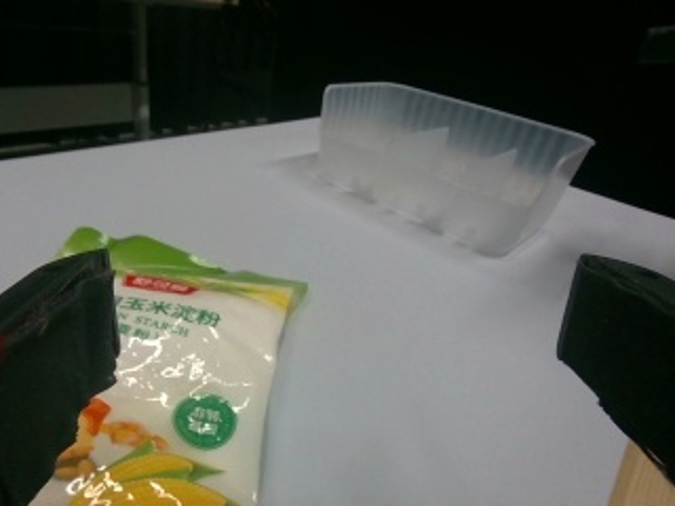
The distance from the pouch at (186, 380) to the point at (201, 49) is 2602 millimetres.
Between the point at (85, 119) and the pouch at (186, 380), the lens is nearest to the pouch at (186, 380).
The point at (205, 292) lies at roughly 245 millimetres from the camera.
